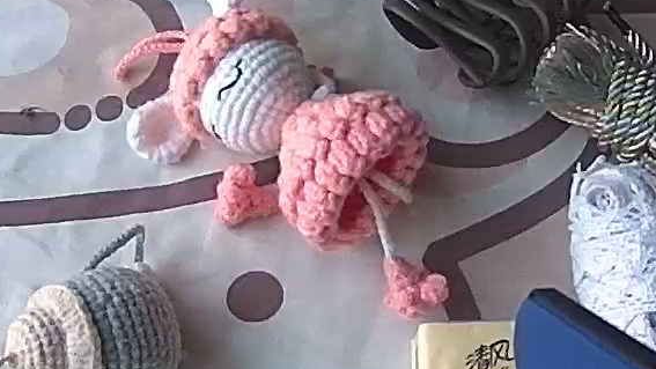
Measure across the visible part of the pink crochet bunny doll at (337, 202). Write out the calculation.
Actual size ≈ 13.9 cm
Edge pixels: (186, 31), (432, 309)
Size in pixels = sqrt((432 - 186)^2 + (309 - 31)^2) = 371 px
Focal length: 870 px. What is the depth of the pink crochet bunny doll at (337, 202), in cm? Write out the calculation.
Distance from the camera = focal length * actual size / size in pixels = 870 * 13.9 / 371 = 32.6 cm
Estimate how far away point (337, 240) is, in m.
0.309
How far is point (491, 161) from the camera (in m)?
0.338
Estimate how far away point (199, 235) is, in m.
0.336
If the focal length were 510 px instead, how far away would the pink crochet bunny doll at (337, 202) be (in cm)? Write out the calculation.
Distance from the camera = focal length * actual size / size in pixels = 510 * 13.9 / 371 = 19.1 cm
